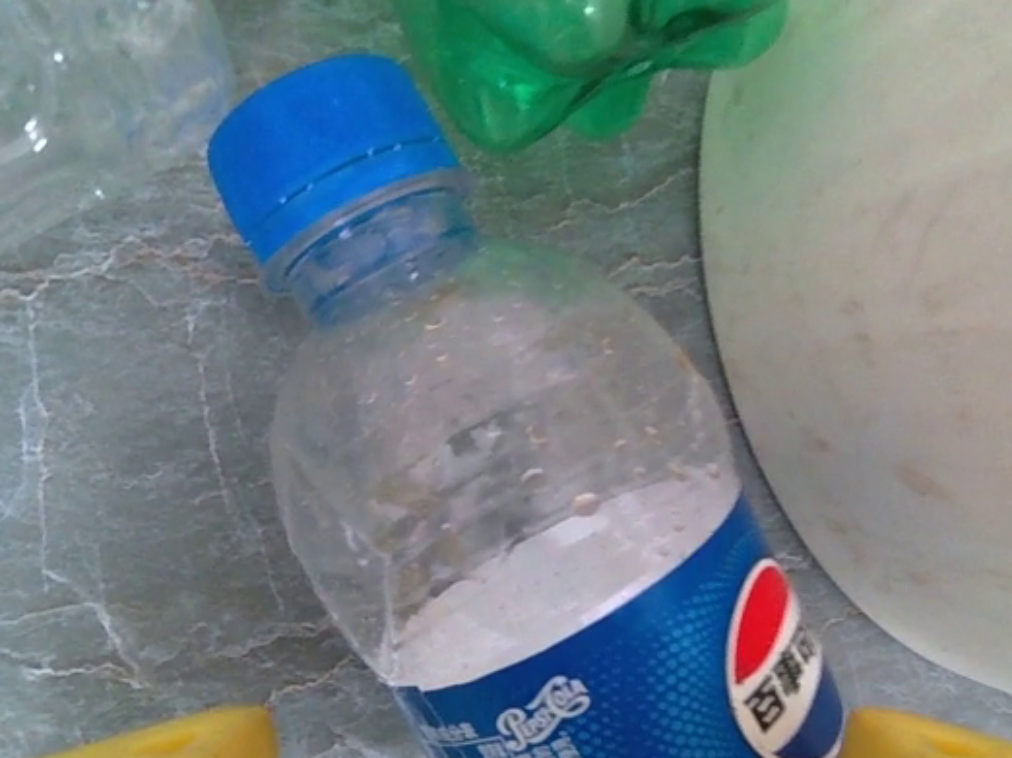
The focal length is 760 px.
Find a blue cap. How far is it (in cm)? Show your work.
Location: (338, 130)
Endpoints: (221, 195), (419, 97)
Span in pixels = sqrt((419 - 221)**2 + (195 - 97)**2) = 221 px
Real span ~ 2.7 cm
Depth = focal length * real span / span in pixels = 760 * 2.7 / 221 = 9.3 cm
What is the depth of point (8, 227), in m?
0.110
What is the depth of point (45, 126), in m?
0.112
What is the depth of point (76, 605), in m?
0.112
